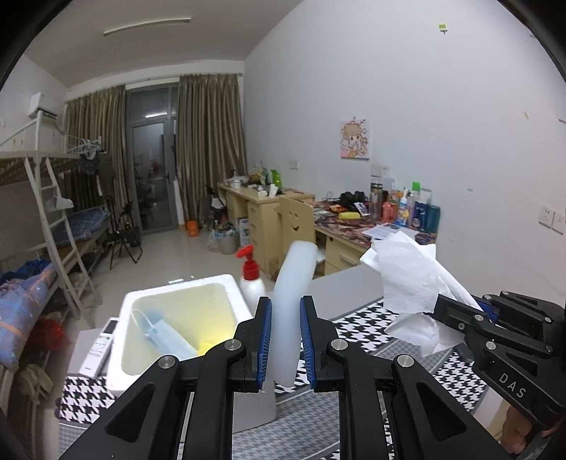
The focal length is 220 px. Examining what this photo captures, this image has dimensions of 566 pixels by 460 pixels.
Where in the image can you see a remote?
[101, 347]

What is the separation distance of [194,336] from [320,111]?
1.91 meters

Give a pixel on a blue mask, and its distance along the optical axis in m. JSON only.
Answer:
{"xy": [161, 334], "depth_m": 0.255}

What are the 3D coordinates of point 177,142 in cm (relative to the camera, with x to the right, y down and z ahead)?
(-169.6, -165.6, 286.0)

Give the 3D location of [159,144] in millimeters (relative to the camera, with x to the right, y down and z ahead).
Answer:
(-2040, -1670, 2850)

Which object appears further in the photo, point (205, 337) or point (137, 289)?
point (137, 289)

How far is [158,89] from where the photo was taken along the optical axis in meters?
2.44

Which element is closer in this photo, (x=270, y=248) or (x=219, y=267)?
(x=270, y=248)

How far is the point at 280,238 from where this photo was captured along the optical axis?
154.1 centimetres

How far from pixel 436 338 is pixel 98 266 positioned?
10.569 ft

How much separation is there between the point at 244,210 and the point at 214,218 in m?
0.66

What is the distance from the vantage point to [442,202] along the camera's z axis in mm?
928

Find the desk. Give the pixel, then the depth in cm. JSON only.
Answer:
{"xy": [340, 294], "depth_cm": 53.0}

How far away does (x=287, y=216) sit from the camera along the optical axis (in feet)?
4.25

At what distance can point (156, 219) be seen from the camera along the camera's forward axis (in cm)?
323.4

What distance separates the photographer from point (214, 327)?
0.32 metres

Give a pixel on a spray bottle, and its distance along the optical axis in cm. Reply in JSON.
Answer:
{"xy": [251, 280], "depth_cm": 32.8}

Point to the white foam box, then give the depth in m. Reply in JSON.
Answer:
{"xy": [226, 283], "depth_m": 0.295}

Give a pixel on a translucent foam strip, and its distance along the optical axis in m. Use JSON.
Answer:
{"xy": [292, 280], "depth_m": 0.130}

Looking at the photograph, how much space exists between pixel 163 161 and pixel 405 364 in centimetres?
383.4

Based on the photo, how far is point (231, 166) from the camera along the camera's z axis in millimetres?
3382

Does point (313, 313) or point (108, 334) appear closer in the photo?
point (313, 313)

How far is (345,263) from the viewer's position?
973mm
